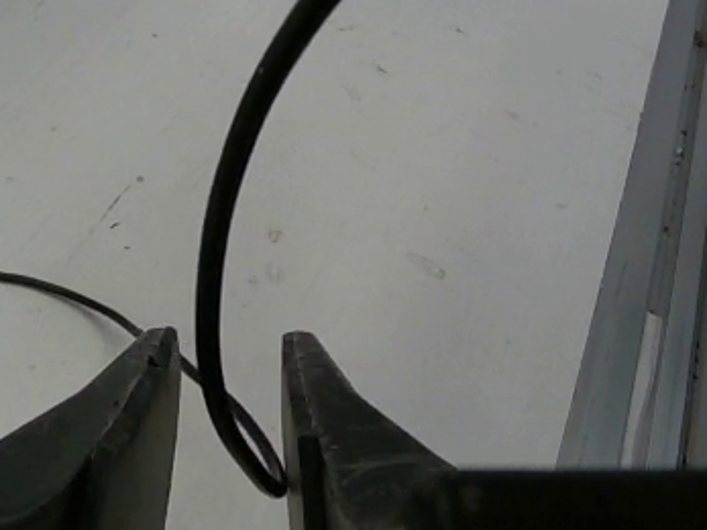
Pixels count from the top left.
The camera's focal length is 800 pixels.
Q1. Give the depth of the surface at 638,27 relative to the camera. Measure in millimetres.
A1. Roughly 395 mm.

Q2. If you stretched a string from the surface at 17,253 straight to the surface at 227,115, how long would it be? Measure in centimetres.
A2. Roughly 9.4 cm.

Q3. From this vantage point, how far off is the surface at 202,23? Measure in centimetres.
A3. Roughly 31.0 cm.

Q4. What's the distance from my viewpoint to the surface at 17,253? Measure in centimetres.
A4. Roughly 22.8 cm.

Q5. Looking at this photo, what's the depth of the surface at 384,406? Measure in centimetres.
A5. Roughly 23.6 cm.

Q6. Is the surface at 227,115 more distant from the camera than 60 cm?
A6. No.

